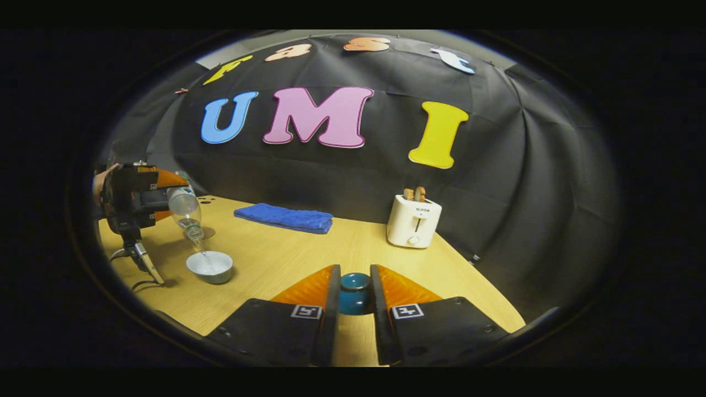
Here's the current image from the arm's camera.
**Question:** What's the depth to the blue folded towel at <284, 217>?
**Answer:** 0.506 meters

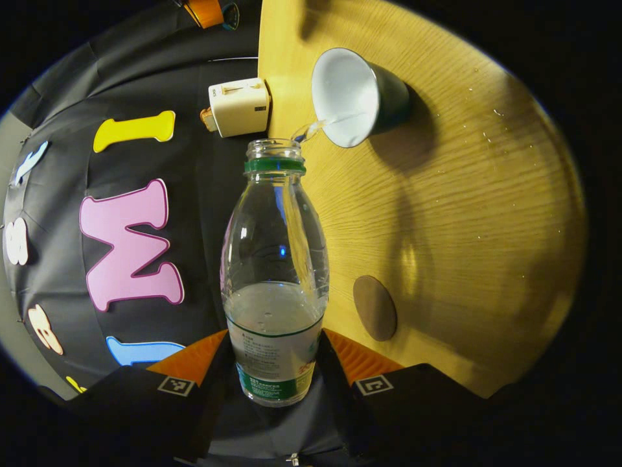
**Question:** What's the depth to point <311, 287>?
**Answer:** 0.097 meters

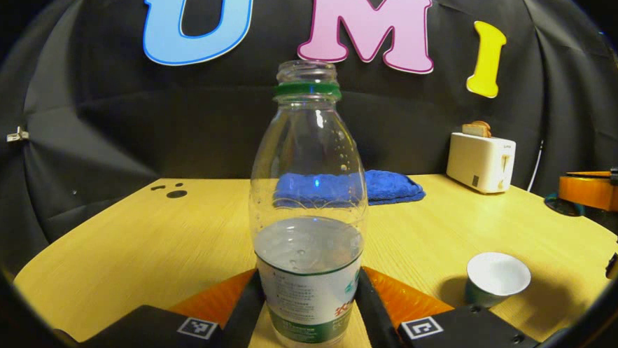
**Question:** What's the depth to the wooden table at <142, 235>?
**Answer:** 0.303 meters

